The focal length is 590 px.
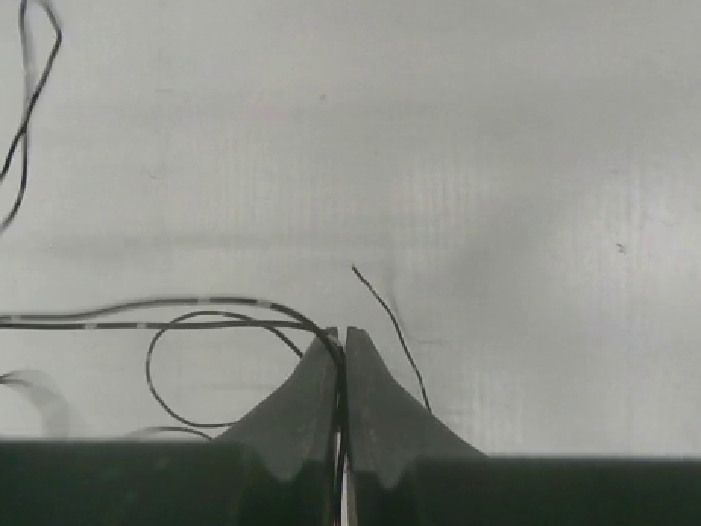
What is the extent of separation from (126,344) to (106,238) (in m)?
0.06

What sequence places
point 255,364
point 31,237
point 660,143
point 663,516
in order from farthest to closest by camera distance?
point 31,237
point 255,364
point 660,143
point 663,516

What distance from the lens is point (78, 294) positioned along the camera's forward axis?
33.7cm

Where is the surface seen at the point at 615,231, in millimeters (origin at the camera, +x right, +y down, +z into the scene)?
(120, -15, 268)

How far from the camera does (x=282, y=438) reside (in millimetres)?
79

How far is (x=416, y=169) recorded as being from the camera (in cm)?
28.7

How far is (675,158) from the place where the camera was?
0.26 meters

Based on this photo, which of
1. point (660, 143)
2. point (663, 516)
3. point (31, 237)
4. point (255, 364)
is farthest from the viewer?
point (31, 237)

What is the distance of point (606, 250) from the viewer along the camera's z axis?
10.60 inches

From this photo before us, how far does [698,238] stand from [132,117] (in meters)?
0.29

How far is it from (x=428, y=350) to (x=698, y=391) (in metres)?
0.12

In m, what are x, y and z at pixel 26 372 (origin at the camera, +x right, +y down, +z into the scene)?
(-0.194, 0.065, 0.350)

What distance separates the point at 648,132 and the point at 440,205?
9.6 centimetres

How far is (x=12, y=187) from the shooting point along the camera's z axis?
0.34m

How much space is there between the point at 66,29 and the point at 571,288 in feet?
0.99

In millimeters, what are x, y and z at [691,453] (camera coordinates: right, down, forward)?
(155, 87, 266)

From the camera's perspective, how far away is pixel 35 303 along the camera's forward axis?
0.34 metres

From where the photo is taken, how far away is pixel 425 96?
0.28 metres

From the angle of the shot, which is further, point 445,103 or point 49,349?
point 49,349

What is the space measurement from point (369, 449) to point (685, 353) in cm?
24.0

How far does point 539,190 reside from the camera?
10.80 inches

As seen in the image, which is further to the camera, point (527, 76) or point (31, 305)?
point (31, 305)

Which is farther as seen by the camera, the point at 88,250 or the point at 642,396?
the point at 88,250
